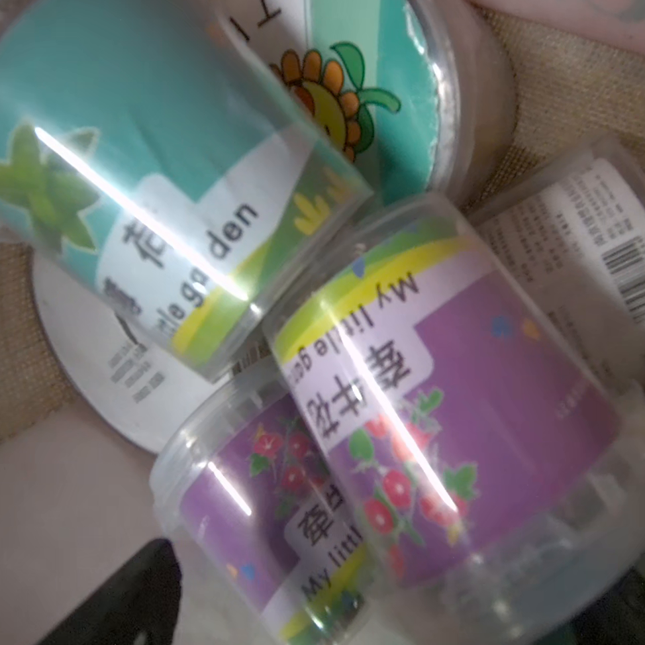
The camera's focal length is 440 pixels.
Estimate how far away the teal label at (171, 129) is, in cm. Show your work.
Real size ≈ 5.2 cm
Edge pixels: (57, 259), (239, 53)
Size in pixels = √((239 - 57)² + (259 - 53)²) = 275 px
Distance from the camera = focal length × real size / size in pixels = 440 × 5.2 / 275 = 8.3 cm
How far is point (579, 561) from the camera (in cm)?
7.0
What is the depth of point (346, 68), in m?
0.12
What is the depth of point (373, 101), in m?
0.12
